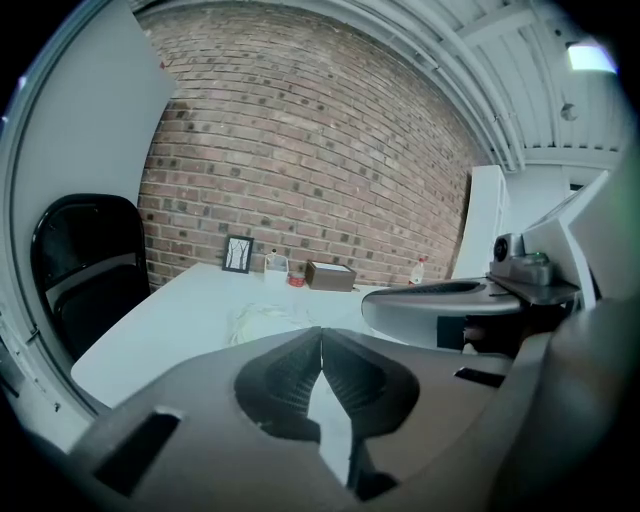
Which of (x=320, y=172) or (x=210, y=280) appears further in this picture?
(x=320, y=172)

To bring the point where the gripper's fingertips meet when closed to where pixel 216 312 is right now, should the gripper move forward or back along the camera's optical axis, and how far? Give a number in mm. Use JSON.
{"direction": "forward", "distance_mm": 206}

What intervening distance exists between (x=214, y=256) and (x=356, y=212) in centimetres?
68.5

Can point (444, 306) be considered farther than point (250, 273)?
No

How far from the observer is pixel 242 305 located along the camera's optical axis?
381 millimetres

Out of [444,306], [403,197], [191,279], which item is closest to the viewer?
[444,306]

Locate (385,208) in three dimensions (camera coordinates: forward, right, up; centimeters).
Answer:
(77.2, 35.6, 25.3)

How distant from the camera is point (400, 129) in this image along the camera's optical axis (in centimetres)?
69.2

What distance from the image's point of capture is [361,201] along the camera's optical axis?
0.718m

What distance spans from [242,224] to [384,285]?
0.854 m

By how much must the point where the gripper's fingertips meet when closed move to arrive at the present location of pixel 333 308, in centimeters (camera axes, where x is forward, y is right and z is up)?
(38.4, 3.6, -13.1)

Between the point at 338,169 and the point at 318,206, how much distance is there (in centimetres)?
20.3

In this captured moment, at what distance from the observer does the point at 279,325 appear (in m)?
0.255

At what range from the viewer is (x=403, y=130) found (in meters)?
0.699

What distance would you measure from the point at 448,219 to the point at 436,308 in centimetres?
138.1

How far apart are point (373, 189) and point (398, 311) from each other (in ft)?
2.542

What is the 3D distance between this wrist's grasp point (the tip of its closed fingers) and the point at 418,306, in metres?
0.064

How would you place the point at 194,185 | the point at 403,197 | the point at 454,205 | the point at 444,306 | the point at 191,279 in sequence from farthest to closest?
the point at 454,205, the point at 403,197, the point at 194,185, the point at 191,279, the point at 444,306

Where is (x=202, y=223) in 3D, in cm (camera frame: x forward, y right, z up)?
(52.2, -48.5, 12.8)

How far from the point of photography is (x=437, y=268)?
1.063 metres

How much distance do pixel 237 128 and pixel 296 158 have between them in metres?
0.289

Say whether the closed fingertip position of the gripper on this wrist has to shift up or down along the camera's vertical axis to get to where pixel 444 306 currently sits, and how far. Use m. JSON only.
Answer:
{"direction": "up", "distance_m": 0.027}

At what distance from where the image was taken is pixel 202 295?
357 mm

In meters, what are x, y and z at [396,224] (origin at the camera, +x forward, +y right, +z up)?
(0.819, 0.444, 0.176)

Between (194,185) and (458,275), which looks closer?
(194,185)

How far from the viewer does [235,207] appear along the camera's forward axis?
0.554 metres

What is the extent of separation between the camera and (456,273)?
1.048m
